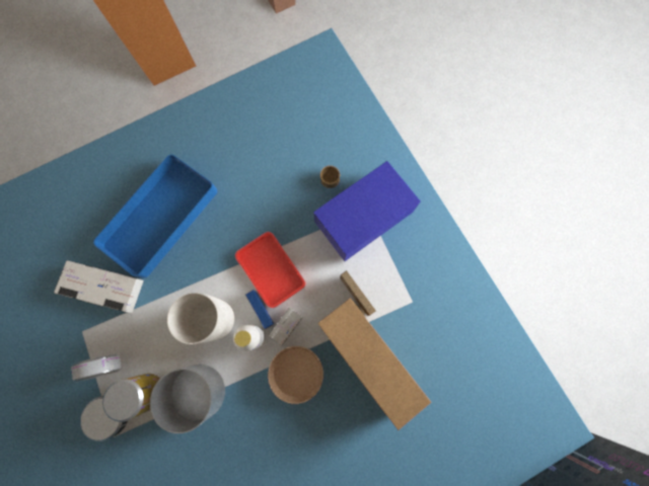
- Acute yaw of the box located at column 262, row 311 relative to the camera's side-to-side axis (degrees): 58
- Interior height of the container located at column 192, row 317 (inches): 5.2
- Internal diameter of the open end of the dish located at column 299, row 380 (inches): 4.2
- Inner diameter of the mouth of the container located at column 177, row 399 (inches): 4.3
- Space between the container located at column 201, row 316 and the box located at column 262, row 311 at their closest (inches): 1.7
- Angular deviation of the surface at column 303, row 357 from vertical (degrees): 89
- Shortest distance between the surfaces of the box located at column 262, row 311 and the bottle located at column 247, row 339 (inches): 0.3
